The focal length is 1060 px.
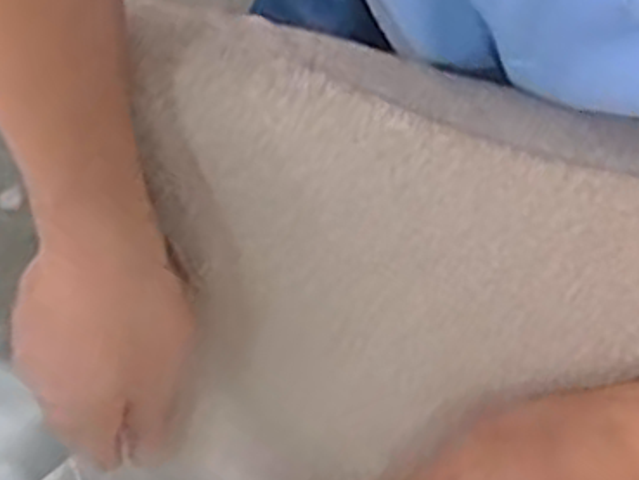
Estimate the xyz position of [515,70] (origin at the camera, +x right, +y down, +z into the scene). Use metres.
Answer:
(0.074, -0.064, 0.397)

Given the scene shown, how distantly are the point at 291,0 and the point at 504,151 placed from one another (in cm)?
29.0

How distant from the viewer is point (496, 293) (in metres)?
0.440

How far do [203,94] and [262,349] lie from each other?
0.444ft

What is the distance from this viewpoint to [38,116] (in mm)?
382

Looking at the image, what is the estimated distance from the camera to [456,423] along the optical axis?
492 millimetres

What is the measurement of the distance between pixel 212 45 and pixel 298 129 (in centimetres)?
4.8

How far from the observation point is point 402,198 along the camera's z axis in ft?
1.375

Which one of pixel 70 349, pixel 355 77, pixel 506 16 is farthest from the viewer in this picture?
pixel 70 349

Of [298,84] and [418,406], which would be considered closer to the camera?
[298,84]

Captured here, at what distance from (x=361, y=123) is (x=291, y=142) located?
3.3 cm

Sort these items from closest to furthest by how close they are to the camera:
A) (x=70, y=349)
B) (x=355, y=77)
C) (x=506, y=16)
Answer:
(x=506, y=16), (x=355, y=77), (x=70, y=349)

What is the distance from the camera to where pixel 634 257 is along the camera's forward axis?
0.401 meters

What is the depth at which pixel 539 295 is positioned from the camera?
1.417 feet

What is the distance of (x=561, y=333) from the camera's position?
446mm

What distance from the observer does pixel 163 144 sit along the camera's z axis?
17.98 inches

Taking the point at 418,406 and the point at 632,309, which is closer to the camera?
the point at 632,309

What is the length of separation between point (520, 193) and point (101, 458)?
260mm

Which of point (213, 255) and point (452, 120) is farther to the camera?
point (213, 255)

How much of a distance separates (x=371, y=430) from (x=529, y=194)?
0.165 meters

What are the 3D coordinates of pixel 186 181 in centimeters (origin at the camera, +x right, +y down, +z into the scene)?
(-5.7, -2.5, 46.8)

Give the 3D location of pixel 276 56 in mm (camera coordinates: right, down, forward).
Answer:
(-16, -71, 415)

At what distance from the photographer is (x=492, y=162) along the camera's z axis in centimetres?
39.0
